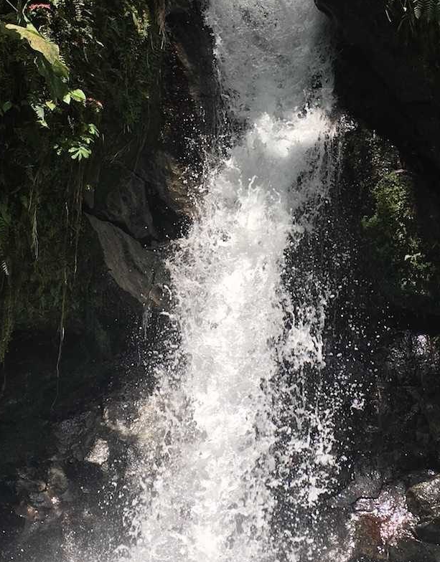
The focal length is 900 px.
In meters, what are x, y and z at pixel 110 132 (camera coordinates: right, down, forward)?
(-0.71, -0.96, 5.76)

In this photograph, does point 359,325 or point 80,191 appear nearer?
point 80,191

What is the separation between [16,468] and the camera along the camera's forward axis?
6.28 m

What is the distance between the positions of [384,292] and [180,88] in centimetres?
235

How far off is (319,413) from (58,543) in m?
1.96

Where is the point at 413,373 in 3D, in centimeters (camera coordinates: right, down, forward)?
(143, 67, 670)

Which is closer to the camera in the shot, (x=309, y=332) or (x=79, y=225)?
(x=79, y=225)

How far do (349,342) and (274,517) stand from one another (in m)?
1.42

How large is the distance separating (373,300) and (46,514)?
2.77m

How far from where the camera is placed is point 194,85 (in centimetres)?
741

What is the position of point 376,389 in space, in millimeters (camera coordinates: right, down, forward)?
(1141, 778, 6651)

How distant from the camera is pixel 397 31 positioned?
6.38m

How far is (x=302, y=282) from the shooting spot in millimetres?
6871

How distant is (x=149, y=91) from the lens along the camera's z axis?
19.8ft

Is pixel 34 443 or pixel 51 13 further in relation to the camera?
pixel 34 443

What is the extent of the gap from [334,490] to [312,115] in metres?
3.13

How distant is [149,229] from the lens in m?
6.67

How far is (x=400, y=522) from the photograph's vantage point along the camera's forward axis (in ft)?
19.8

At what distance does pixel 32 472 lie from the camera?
247 inches

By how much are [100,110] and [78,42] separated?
437mm

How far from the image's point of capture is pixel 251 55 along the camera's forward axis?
7999 mm
